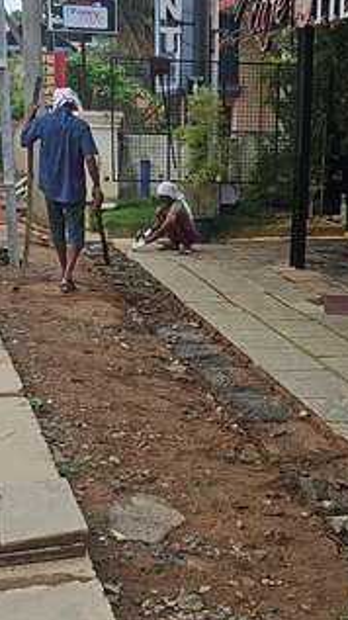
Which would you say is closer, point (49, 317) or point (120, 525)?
point (120, 525)

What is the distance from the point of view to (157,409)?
542 centimetres

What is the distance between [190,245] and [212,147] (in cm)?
223

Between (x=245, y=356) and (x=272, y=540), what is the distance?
3119 millimetres

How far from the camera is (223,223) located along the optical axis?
13480mm

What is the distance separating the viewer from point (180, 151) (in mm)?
15504

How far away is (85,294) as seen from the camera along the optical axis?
8.73m

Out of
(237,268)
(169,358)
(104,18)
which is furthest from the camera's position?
(104,18)

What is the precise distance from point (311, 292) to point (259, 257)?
2302mm

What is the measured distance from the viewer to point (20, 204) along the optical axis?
14488 millimetres

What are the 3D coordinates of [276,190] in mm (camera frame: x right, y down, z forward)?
(1493, -1721, 14300)

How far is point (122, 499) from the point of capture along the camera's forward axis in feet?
13.4

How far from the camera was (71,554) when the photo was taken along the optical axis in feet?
11.0

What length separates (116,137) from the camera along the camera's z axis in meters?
17.8

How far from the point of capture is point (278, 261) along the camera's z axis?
11167mm

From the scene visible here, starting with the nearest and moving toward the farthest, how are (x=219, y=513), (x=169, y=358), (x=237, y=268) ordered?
(x=219, y=513) < (x=169, y=358) < (x=237, y=268)

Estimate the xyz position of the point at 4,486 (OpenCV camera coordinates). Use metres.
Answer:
(-0.66, 0.69, 3.87)

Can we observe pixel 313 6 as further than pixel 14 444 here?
Yes

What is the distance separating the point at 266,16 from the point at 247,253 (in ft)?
9.03

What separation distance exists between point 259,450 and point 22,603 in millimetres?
2119

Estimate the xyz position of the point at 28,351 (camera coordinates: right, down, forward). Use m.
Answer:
(-0.94, 0.27, 6.42)

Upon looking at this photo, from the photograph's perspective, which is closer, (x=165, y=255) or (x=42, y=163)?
(x=42, y=163)

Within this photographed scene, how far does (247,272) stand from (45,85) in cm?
672
